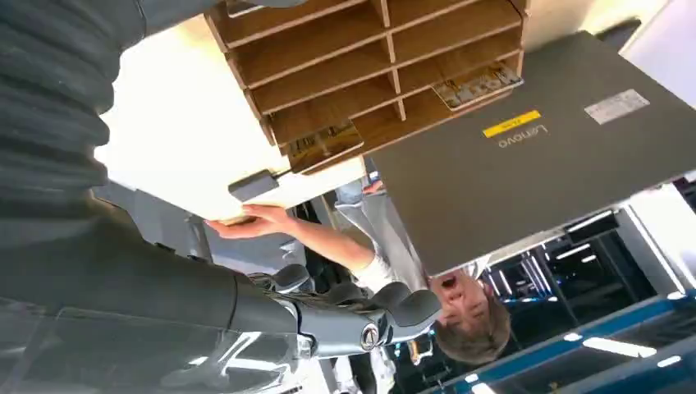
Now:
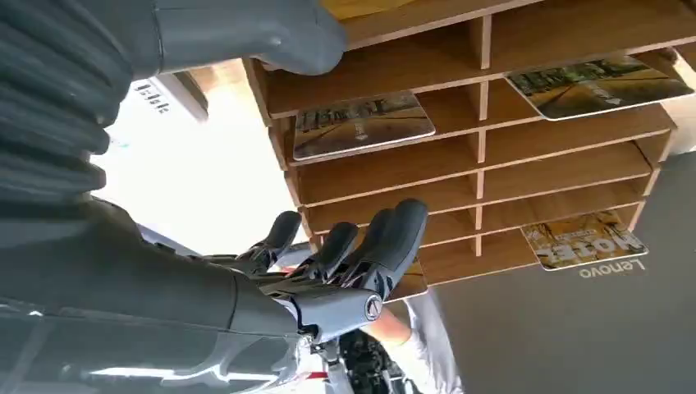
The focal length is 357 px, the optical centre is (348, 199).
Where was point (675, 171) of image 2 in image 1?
[566, 49]
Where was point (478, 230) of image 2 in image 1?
[398, 94]
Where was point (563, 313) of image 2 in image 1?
[487, 177]
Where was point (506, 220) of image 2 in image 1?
[419, 81]
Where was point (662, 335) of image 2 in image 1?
[560, 175]
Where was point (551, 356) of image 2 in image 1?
[480, 209]
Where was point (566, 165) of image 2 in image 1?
[457, 24]
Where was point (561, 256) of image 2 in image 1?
[463, 98]
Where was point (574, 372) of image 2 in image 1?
[498, 216]
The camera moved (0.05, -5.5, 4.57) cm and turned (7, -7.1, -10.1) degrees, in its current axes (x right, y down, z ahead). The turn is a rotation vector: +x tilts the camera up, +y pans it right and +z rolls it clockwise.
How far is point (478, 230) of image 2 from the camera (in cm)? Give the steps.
Same point in image 1: (398, 94)
Lens distortion: small
Corrected for the turn = (398, 94) rotated by (-7, 7.1, 10.1) degrees = (456, 152)
Disparity in y = 152 - 230 = -78 px
Pixels from centre = 152 - 199 = -47 px
Depth = (focal length * move down - pixels from centre * move ahead) / disparity = (357 * (-5.5) - (-47) * 4.57) / (-78) = (-1963.5 - (-214.79)) / (-78) = -1748.71 / (-78) = 22.4 cm
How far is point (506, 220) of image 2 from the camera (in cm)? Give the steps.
Same point in image 1: (419, 81)
Lens distortion: small
Corrected for the turn = (419, 81) rotated by (-7, 7.1, 10.1) degrees = (479, 142)
Disparity in y = 142 - 220 = -78 px
Pixels from centre = 142 - 199 = -57 px
Depth = (focal length * move down - pixels from centre * move ahead) / disparity = (357 * (-5.5) - (-57) * 4.57) / (-78) = (-1963.5 - (-260.49)) / (-78) = -1703.01 / (-78) = 21.8 cm
